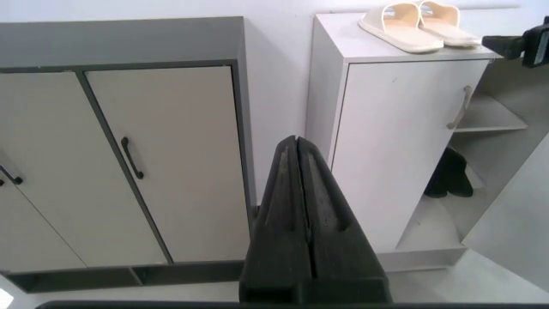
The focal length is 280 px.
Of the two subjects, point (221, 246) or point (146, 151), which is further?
point (221, 246)

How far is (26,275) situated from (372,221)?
100.7 centimetres

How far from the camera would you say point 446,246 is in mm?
840

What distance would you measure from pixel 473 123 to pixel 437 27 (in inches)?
10.34

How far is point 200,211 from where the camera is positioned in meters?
0.66

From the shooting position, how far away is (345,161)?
1.919ft

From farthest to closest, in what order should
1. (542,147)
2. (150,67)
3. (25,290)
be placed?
(25,290) → (542,147) → (150,67)

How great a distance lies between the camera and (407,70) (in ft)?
1.52

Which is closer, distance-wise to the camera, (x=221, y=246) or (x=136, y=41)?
(x=136, y=41)

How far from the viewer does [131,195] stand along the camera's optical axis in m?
0.61

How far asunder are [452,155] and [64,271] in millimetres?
1224

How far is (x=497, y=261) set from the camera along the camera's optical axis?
2.570 ft

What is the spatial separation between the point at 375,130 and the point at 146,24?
526 mm

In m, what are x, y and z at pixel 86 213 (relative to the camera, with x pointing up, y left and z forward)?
(-0.128, 0.433, 0.644)

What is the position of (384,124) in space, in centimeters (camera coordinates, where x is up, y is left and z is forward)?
(6.4, -20.9, 52.7)

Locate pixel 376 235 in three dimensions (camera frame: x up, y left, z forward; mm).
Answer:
(-214, -283, 773)

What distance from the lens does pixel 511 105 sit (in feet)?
2.19

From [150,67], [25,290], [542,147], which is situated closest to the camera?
[150,67]

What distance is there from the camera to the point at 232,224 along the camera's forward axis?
70.2 centimetres

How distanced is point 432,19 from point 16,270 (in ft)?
3.94

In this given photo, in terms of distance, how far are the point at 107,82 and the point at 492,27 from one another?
0.71 metres

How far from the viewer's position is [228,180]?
1.979 ft

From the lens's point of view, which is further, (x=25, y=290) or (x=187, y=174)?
(x=25, y=290)
